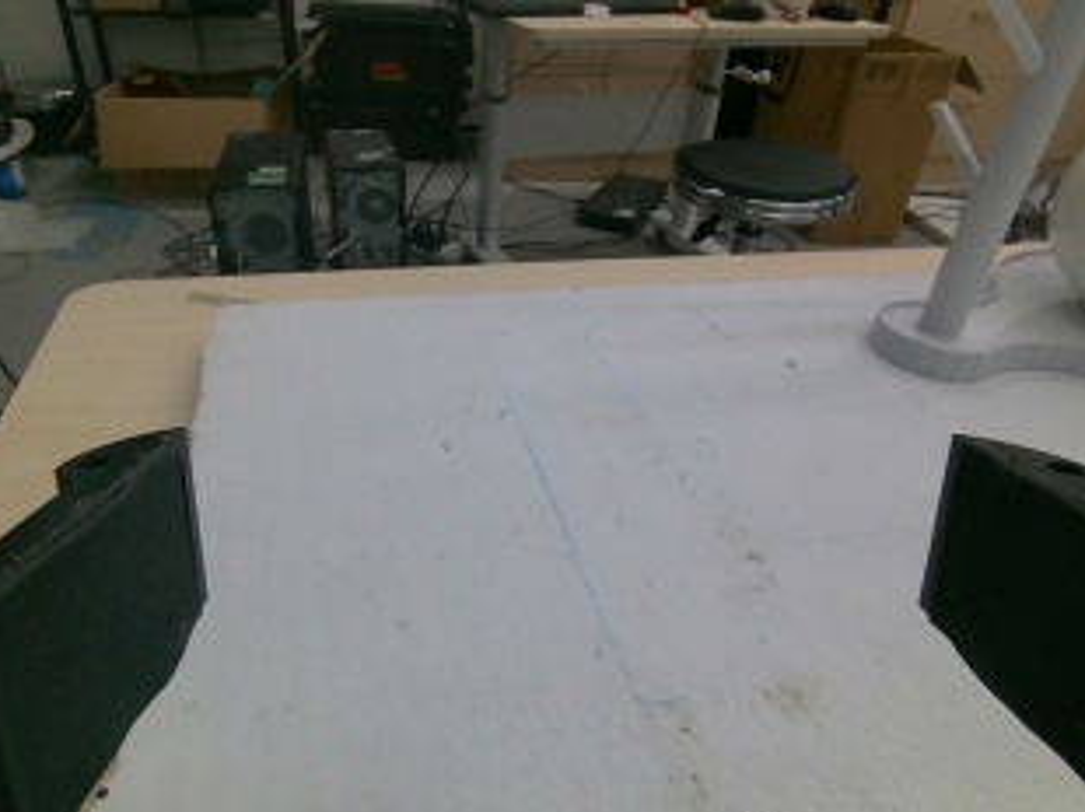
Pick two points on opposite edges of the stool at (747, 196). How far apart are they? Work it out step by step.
True size ≈ 27.1 cm
Opposite edges: (684, 196), (852, 196)
Size in the image = 852 − 684 = 168 px
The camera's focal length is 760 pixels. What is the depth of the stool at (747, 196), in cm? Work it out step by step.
Depth = focal length × true size / size in the image = 760 × 27.1 / 168 = 122.6 cm
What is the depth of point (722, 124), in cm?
253.3
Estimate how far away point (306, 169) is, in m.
1.56
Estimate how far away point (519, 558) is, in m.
0.25
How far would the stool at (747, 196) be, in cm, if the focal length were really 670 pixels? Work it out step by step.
Depth = focal length × true size / size in the image = 670 × 27.1 / 168 = 108.1 cm
